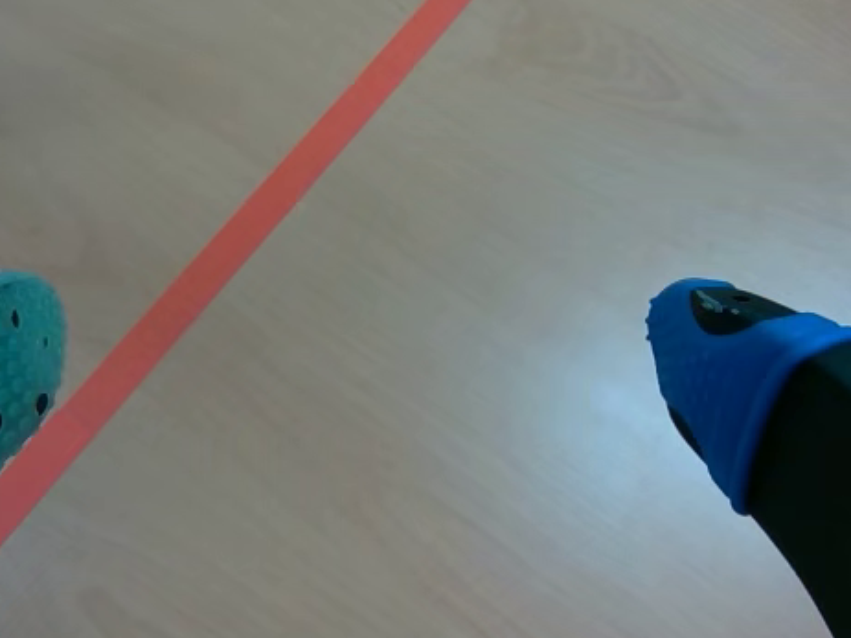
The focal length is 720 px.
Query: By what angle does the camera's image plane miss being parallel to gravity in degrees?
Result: 69
